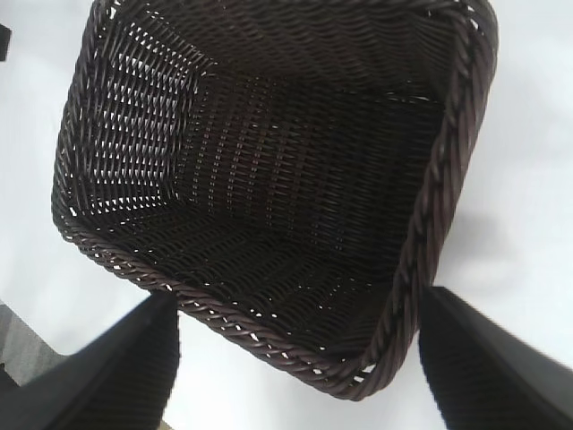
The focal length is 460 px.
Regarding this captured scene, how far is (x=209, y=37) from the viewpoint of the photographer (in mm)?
343

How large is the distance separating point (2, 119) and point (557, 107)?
2.045ft

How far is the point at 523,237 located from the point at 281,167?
17.1 cm

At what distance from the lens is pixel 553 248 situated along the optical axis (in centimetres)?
25.9

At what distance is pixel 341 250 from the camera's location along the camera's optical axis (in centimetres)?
31.8

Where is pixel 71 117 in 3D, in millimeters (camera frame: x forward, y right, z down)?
(346, -163, -65)

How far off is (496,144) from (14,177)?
54.1cm

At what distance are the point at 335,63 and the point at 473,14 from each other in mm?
125

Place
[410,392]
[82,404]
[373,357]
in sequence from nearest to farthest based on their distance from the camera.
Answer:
1. [82,404]
2. [373,357]
3. [410,392]

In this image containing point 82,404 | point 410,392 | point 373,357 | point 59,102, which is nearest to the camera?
point 82,404

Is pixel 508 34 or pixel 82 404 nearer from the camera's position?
pixel 82 404

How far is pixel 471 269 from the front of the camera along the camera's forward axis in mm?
277

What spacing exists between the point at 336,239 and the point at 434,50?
0.14 meters

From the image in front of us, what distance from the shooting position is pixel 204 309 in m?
0.26

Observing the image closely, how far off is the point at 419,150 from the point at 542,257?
96 mm

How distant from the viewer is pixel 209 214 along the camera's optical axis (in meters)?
0.38

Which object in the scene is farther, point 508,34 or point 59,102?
point 59,102

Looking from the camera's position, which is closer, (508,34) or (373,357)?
(373,357)

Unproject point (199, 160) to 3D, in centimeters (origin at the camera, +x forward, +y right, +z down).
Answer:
(39.4, -7.8, -3.8)

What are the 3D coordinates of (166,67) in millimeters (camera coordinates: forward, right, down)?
(382, -102, -114)

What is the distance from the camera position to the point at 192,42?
367mm

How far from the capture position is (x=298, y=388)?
1.082 ft

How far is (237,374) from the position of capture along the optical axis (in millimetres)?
358
